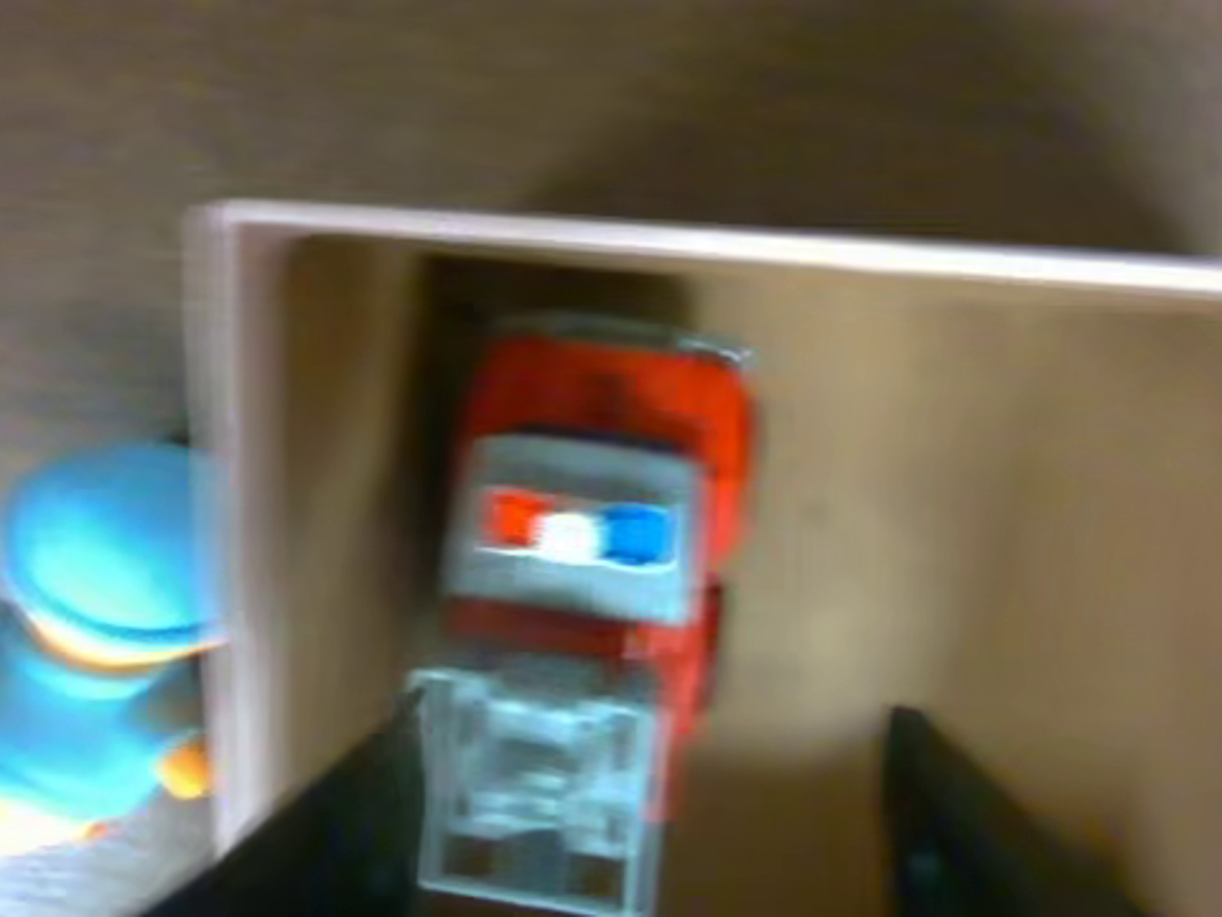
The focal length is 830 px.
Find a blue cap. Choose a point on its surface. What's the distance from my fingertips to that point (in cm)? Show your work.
Where the fingertips would meet: pixel (627, 759), depth ~ 9.5 cm
Blue cap: pixel (95, 526), depth ~ 16.9 cm
Forward = object depth - fingertip depth = 16.9 - 9.5 = 7.4 cm
Right of the fingertips ~ -11.0 cm
Down from the fingertips ~ -2.0 cm
Total distance = sqrt(forward**2 + right**2 + down**2) = sqrt(7.4**2 + (-11.0)**2 + (-2.0)**2) = 13.4 cm
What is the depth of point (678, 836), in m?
0.223
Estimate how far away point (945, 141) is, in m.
0.188
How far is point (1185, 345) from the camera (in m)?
0.193
